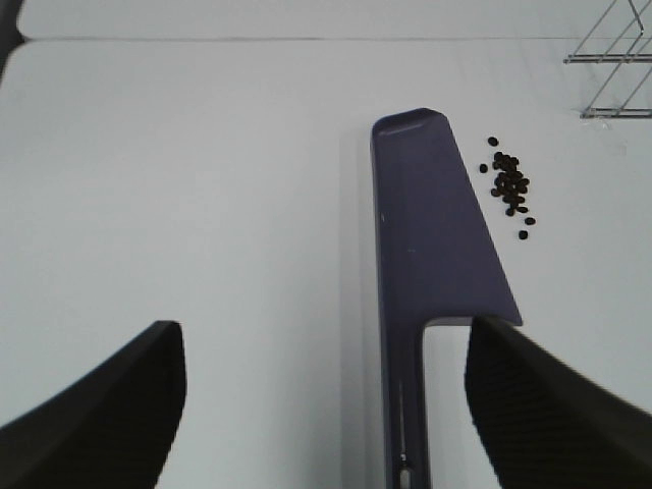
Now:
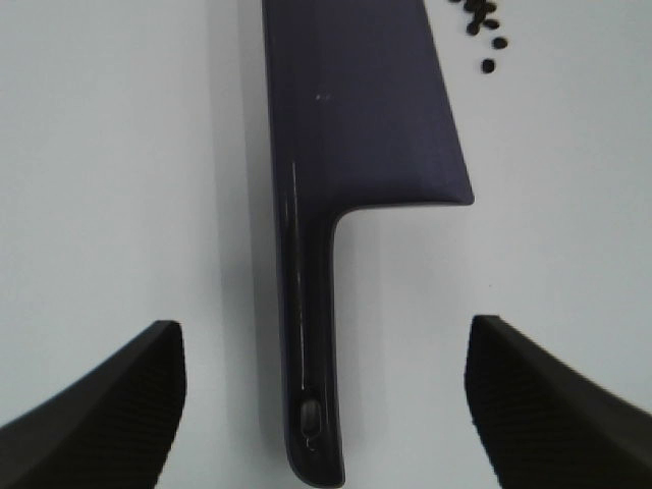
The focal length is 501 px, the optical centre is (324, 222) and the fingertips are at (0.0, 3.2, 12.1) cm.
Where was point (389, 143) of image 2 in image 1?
[458, 282]
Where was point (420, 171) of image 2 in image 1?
[480, 297]
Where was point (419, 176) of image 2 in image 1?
[479, 300]
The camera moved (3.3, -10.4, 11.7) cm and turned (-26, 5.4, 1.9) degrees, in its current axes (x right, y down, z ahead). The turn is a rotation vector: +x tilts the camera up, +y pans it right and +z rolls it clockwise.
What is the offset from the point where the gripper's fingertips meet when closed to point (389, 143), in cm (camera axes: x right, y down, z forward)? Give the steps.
Match in image 1: (458, 282)
Lens distortion: small
With the camera's turn undone = (458, 282) rotated by (26, -5.4, -1.9) degrees = (411, 45)
Shift in y = 45 - 143 = -98 px
Pixels from centre = 45 - 222 = -177 px
Depth = (focal length * move down - pixels from centre * move ahead) / shift = (501 * (-10.4) - (-177) * 11.7) / (-98) = (-5210.4 - (-2070.9)) / (-98) = -3139.5 / (-98) = 32.0 cm
Right of the camera = (x - centre x) * depth / focal length = (389 - 324) * 32.0 / 501 = 4.2 cm
Down from the camera = (y - centre y) * depth / focal length = (143 - 222) * 32.0 / 501 = -5.0 cm
Offset = (right, down, depth) - fingertips = (4.2, -5.0, 32.0) - (0.0, 3.2, 12.1) = (4.2, -8.2, 19.9) cm
Is that point where the fingertips would close? no
